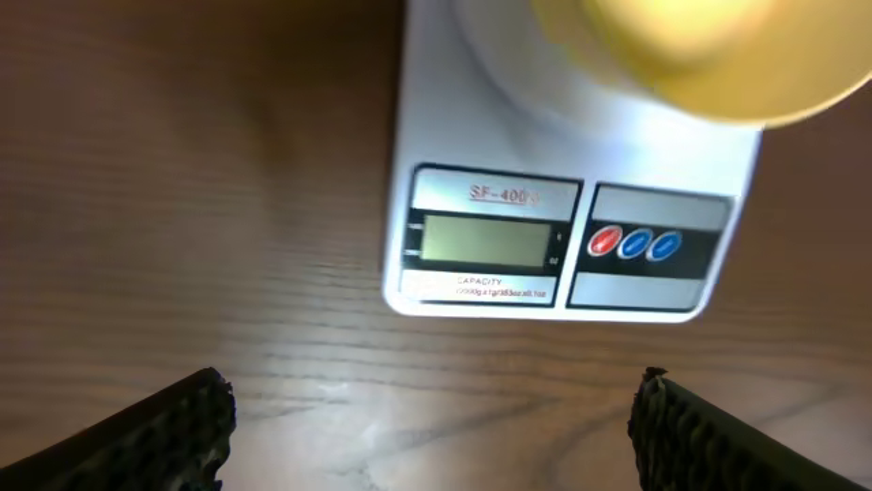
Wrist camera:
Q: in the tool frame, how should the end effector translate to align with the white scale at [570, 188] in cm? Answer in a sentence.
Slide 5.2 cm right and 1.6 cm up.
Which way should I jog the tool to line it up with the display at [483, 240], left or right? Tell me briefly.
Hmm, right.
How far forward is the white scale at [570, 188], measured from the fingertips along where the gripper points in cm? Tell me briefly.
Close to 9.5 cm.
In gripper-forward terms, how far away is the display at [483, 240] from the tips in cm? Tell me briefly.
Approx. 8.6 cm.
